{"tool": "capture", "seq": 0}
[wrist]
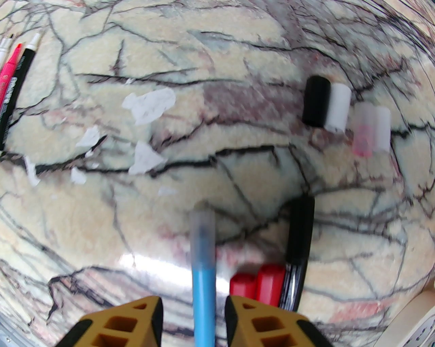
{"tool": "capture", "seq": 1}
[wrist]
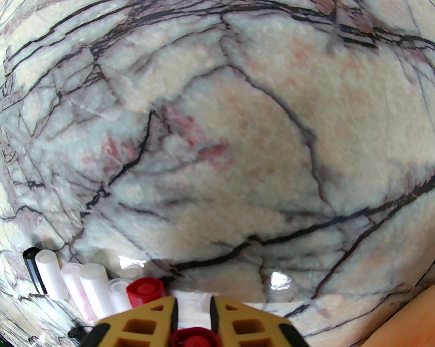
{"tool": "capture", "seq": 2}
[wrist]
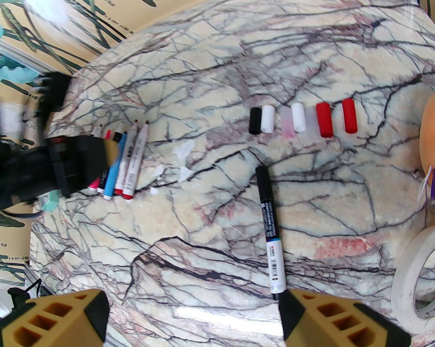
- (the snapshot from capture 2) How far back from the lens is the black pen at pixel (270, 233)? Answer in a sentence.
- By my estimate, the black pen at pixel (270, 233) is 215 mm from the camera.
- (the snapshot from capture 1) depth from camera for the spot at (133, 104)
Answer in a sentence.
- The range from the camera to the spot at (133, 104) is 87 mm.
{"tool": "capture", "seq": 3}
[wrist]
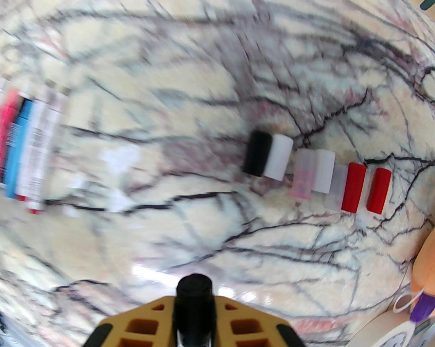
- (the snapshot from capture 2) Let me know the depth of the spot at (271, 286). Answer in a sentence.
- In camera coordinates, the spot at (271, 286) has a depth of 200 mm.
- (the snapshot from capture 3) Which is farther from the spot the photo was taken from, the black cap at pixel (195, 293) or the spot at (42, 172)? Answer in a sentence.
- Of the pair the black cap at pixel (195, 293) and the spot at (42, 172), the one farther out is the spot at (42, 172).
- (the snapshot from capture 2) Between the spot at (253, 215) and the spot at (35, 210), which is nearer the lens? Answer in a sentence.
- In the depth comparison of the spot at (35, 210) and the spot at (253, 215), the closer one is the spot at (253, 215).
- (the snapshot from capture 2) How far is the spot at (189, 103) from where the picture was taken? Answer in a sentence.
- The camera is separated from the spot at (189, 103) by 335 mm.
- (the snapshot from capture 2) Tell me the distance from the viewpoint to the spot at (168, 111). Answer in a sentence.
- From the lens, the spot at (168, 111) is about 353 mm away.
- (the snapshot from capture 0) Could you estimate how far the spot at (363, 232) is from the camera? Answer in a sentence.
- The depth at the spot at (363, 232) is 126 mm.
